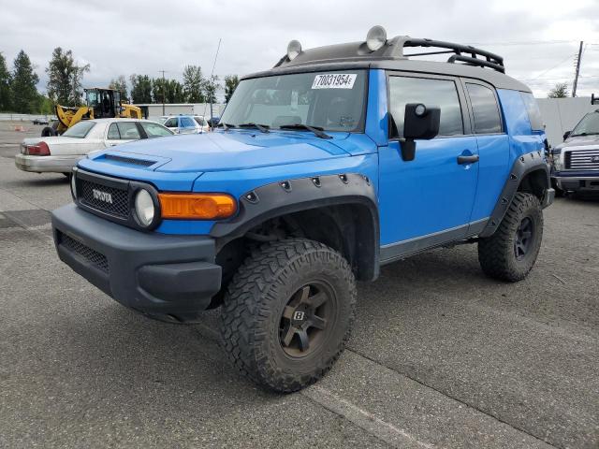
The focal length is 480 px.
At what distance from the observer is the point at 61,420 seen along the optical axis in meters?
2.49

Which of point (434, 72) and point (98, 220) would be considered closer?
point (98, 220)

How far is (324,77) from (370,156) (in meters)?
0.80

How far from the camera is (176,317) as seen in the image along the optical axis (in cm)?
257

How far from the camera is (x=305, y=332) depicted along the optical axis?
2828 mm

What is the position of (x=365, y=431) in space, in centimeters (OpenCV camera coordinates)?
(33, 105, 244)

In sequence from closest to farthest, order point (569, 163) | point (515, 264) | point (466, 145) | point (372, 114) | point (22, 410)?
point (22, 410)
point (372, 114)
point (466, 145)
point (515, 264)
point (569, 163)

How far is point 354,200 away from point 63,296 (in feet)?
9.41

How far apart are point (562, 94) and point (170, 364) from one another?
73431mm

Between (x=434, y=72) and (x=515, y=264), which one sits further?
(x=515, y=264)

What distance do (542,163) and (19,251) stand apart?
19.1 feet

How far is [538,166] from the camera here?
15.3 feet

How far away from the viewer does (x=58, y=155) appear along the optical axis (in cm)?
1066

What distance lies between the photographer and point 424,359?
3.19 metres

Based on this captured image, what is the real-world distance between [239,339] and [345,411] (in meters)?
0.70

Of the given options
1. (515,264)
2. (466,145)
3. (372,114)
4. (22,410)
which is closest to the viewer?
(22,410)

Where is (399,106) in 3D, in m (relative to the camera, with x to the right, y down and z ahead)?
(0.70, -0.83, 3.39)

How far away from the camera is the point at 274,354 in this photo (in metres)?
2.62

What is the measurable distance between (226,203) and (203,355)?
1.28 metres

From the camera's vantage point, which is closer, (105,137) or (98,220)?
(98,220)

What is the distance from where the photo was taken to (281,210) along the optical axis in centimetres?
257

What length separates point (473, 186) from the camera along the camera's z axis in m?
3.91

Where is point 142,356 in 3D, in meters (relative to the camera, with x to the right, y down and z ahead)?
(-1.03, 0.87, 3.18)
